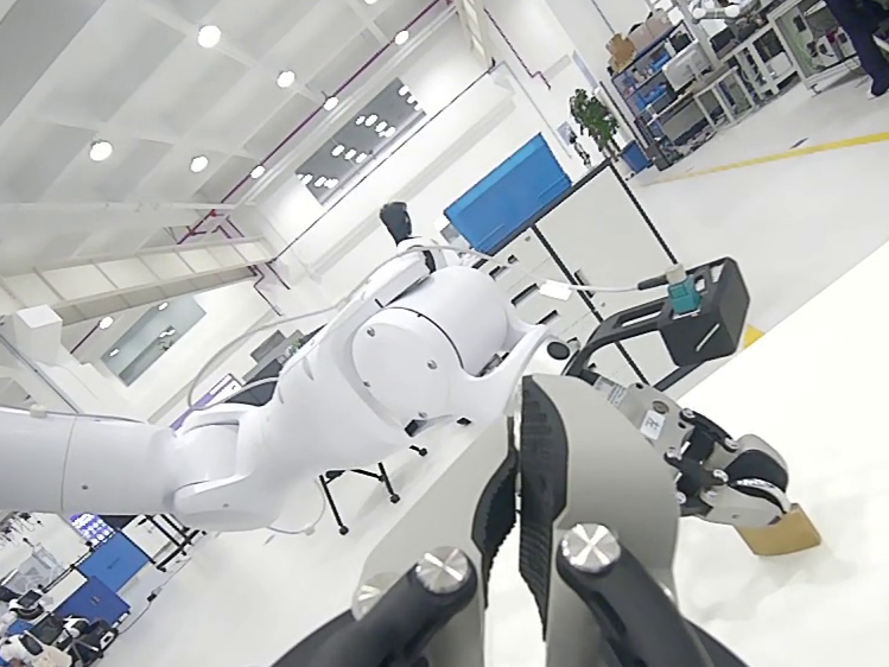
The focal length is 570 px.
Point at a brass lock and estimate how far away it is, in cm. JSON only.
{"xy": [780, 531], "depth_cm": 35.8}
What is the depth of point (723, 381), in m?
0.59
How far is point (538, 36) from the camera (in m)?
5.18
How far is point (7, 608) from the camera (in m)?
3.93
